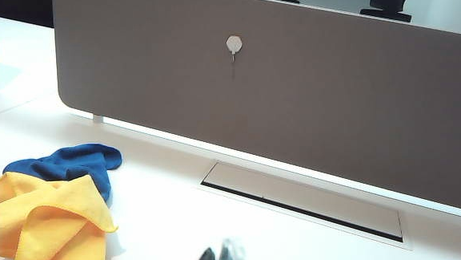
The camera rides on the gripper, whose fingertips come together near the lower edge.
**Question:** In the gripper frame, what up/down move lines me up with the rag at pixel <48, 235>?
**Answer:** down: 10.1 inches

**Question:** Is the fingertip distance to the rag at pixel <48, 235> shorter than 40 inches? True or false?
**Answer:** true

